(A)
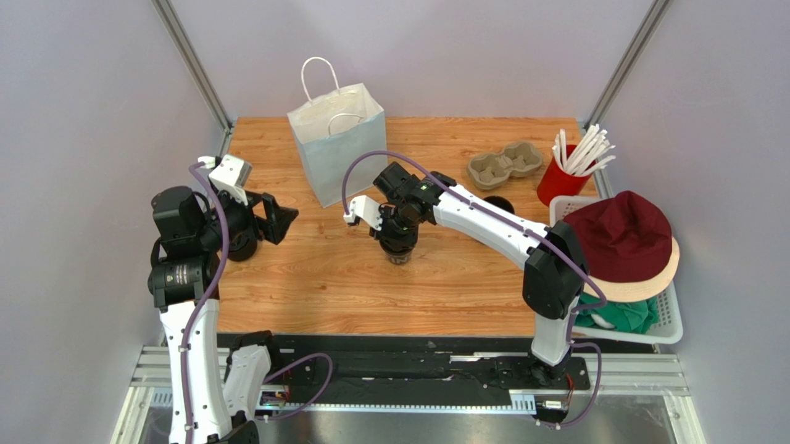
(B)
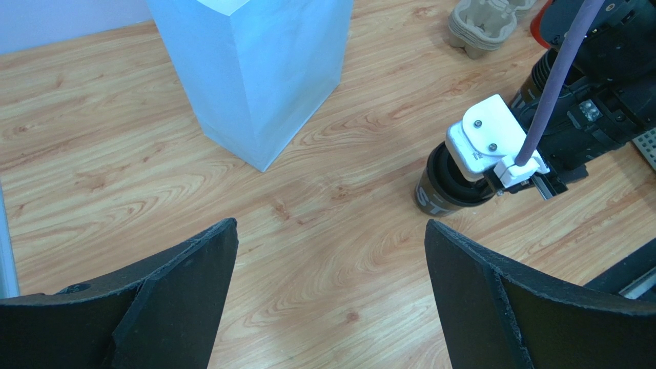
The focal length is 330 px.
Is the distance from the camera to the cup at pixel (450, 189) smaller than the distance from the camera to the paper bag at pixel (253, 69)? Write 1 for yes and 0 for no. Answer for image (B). 0
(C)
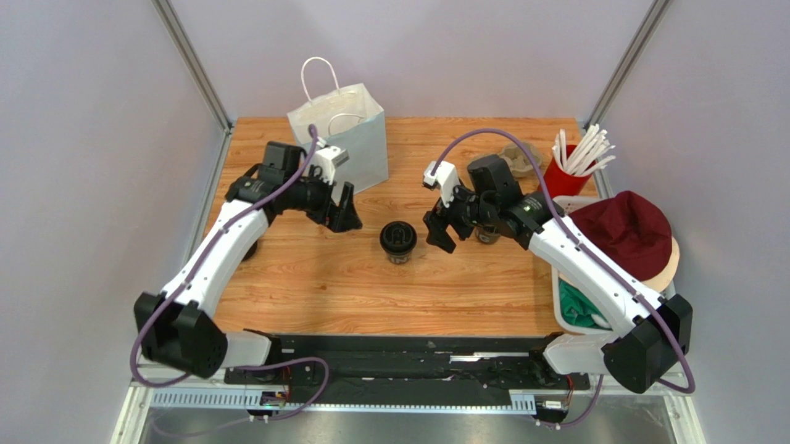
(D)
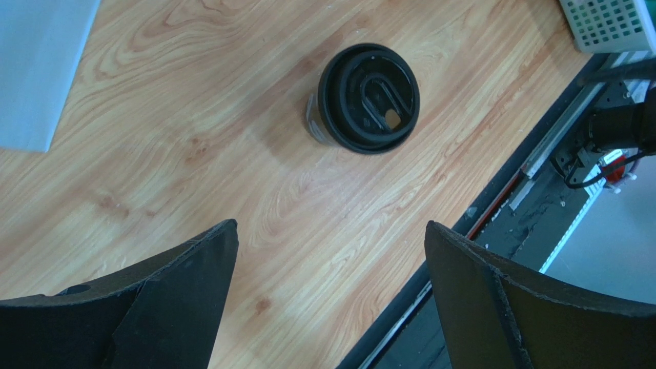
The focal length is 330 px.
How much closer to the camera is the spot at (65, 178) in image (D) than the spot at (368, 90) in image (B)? 28.9 centimeters.
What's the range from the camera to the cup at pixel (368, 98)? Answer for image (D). ~25.8 centimeters.
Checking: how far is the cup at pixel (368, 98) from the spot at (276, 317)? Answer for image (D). ~24.1 centimeters.
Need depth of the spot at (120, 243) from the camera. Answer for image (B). ~42.9 centimeters.
